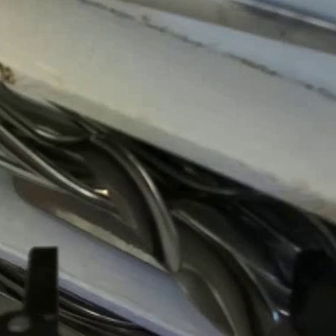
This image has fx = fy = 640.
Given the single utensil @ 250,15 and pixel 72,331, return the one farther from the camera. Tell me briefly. Pixel 72,331.
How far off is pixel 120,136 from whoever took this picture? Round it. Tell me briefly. Approximately 7 inches.
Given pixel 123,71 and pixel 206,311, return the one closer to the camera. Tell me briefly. Pixel 123,71.
